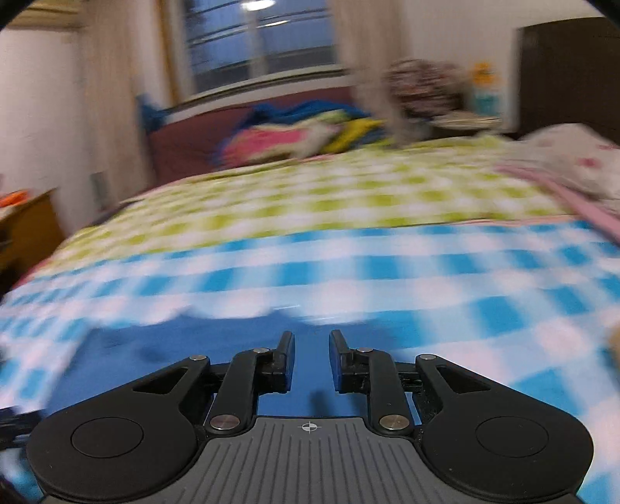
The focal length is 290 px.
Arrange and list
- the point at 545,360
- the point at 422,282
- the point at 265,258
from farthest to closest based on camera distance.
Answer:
the point at 265,258 → the point at 422,282 → the point at 545,360

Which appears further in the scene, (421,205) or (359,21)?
(359,21)

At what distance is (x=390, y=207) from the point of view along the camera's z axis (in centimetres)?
51.5

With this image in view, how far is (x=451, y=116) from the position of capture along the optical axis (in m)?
1.203

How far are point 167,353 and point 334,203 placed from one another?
419 mm

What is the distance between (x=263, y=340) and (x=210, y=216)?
1.426 feet

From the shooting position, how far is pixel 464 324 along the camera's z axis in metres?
0.249

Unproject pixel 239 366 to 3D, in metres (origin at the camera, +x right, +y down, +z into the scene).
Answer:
(-0.022, 0.030, 0.084)

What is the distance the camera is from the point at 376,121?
5.018 ft

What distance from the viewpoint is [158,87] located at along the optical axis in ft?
5.709

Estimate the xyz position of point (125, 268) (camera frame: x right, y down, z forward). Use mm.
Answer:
(-346, 1, 461)

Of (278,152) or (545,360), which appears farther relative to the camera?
(278,152)

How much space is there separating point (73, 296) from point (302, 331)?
450mm

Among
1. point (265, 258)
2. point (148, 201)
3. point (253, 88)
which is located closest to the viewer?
point (265, 258)

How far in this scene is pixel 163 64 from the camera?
5.377 ft

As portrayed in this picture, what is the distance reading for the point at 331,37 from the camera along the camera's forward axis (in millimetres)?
1704

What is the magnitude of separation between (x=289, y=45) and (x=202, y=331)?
230.9cm

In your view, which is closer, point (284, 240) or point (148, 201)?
point (284, 240)

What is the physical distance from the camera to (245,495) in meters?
0.036

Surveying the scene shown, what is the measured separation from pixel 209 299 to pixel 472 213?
1.488 ft

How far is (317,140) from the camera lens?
4.775 ft

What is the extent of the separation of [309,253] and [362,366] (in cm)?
31.6

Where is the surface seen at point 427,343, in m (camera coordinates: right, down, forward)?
(0.104, 0.067, 0.238)
